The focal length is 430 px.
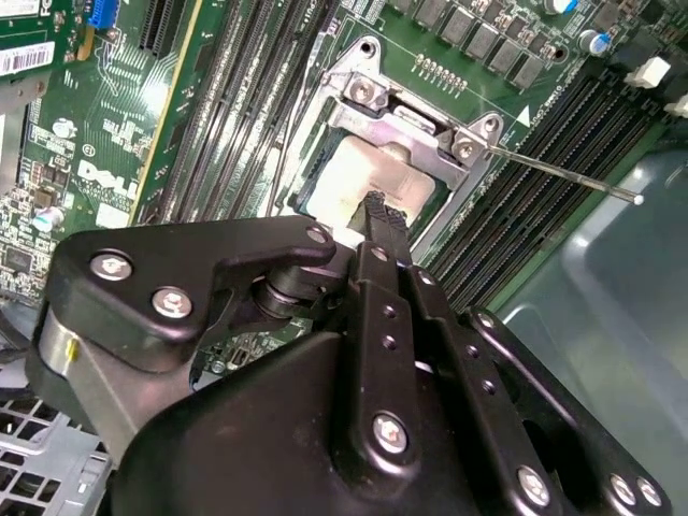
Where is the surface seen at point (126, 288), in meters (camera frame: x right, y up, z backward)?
(-0.035, -0.005, -0.069)

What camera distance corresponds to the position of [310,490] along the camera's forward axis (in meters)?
0.057

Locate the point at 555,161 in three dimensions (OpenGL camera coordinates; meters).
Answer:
(0.086, 0.038, -0.172)

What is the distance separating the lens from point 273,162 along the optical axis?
0.174 m

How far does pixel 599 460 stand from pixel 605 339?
90mm

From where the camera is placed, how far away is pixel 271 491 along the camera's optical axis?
54 mm

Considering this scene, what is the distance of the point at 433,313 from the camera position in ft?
0.347

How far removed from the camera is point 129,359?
6.8cm

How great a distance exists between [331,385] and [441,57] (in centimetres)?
12.9

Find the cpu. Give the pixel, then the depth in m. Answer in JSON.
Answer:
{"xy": [371, 177], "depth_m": 0.171}

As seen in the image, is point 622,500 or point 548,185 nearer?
point 622,500

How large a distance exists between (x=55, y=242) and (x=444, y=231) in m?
0.181

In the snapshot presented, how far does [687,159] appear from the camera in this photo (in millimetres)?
158

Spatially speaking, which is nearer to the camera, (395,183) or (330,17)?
(330,17)

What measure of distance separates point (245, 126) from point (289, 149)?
0.019m

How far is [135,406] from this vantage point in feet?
0.210

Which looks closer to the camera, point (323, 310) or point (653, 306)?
point (323, 310)

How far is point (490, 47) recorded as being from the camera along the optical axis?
148 mm
